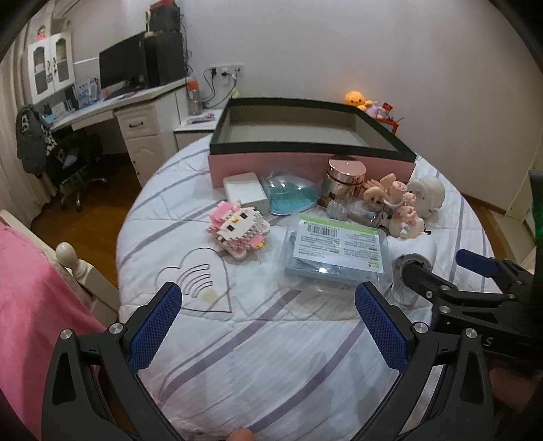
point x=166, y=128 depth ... 103.3 centimeters
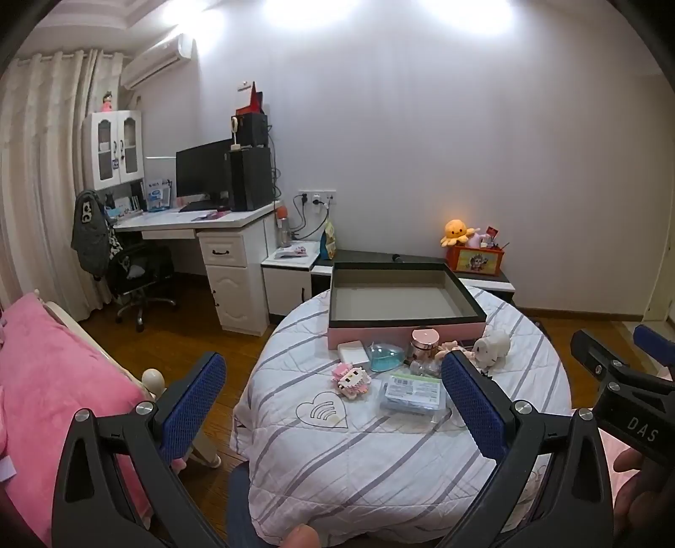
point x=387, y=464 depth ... 23.3 centimeters
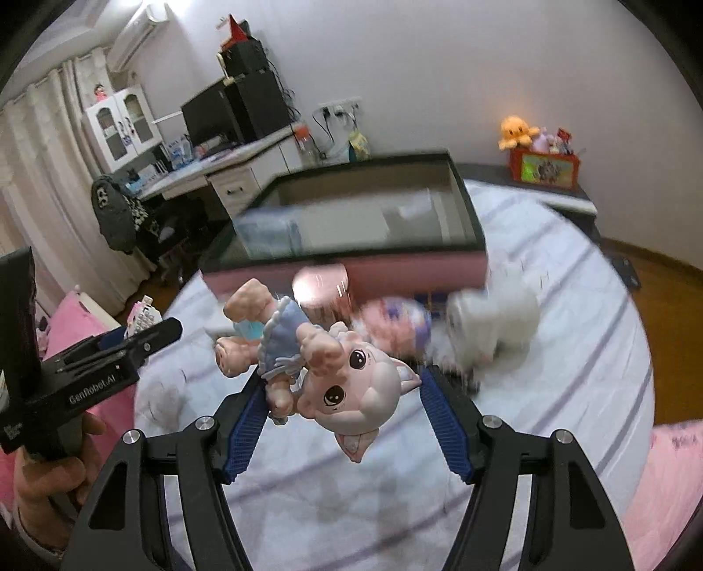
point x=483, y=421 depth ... 7.1 centimeters
